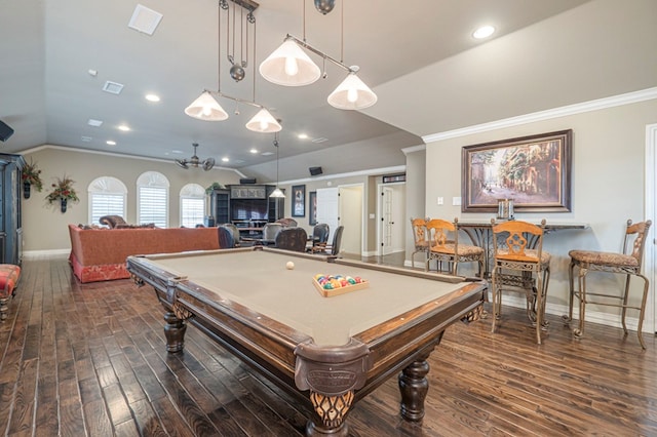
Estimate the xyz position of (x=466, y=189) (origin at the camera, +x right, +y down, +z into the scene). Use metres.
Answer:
(2.02, -0.43, 4.10)

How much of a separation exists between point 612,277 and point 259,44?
14.7 ft

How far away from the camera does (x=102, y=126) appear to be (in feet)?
19.5

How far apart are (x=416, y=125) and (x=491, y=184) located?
137 cm

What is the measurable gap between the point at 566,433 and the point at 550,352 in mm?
1123

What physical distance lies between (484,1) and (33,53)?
4.55 m

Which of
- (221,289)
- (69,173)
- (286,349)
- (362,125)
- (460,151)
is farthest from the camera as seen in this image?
(69,173)

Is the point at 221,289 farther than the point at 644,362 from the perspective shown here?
No

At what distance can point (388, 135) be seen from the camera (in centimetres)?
612

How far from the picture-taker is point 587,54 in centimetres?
263

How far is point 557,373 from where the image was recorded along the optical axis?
207 centimetres

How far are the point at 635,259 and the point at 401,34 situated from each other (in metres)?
2.92

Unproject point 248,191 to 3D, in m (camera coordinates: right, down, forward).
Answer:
(-2.95, -1.01, 10.40)

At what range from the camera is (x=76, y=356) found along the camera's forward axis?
2.24 m

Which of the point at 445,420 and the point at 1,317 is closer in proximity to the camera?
the point at 445,420

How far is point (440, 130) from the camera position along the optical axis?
4.33m

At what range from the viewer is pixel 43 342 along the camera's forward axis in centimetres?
247

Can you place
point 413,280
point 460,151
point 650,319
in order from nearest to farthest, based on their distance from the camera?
point 413,280 → point 650,319 → point 460,151

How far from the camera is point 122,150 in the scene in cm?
816

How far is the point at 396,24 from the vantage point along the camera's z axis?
8.10 feet

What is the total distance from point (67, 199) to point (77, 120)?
345 cm

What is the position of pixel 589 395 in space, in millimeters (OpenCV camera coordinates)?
(1684, 1142, 1810)

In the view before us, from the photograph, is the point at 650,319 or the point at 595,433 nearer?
the point at 595,433
